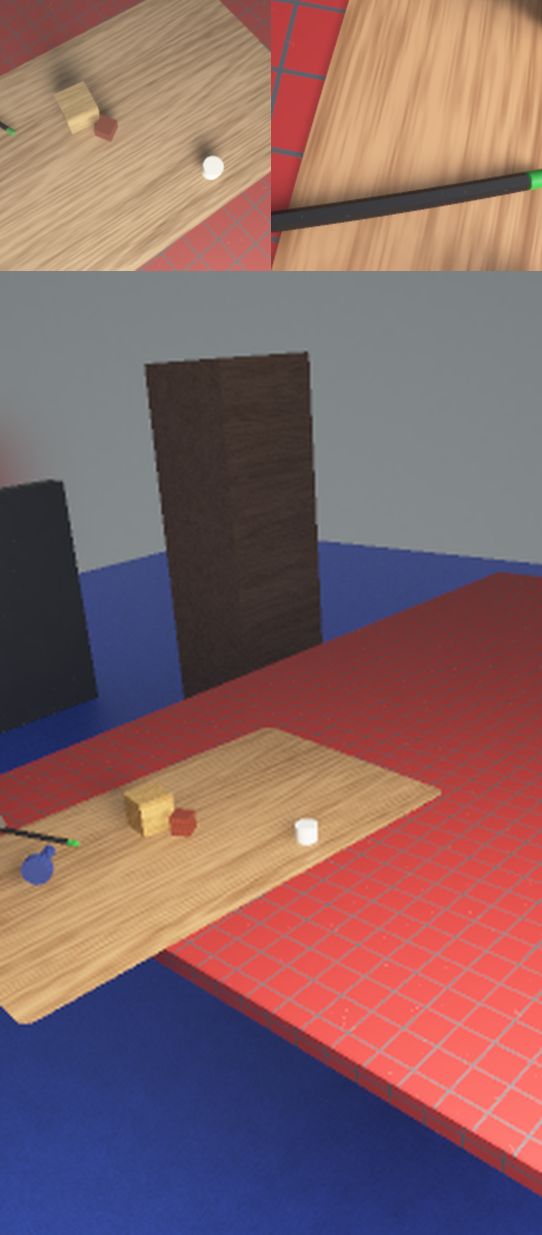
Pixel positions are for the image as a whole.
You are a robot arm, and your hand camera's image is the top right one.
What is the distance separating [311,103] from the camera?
0.213 m

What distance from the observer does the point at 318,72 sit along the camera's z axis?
218mm

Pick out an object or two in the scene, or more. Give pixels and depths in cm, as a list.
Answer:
- pencil [396, 203]: 19.8 cm

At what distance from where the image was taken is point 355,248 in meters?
0.197

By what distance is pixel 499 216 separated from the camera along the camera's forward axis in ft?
0.707

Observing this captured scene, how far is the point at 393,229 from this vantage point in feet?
0.666
